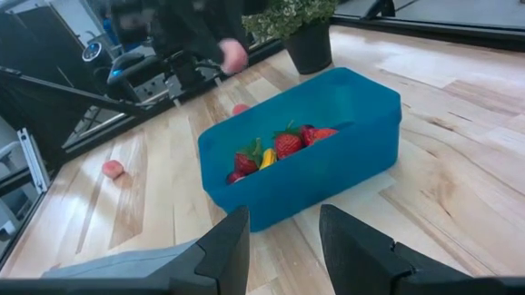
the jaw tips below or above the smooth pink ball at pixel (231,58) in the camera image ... below
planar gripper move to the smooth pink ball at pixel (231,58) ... left by 36 mm; up by 53 mm
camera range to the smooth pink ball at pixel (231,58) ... 282 mm
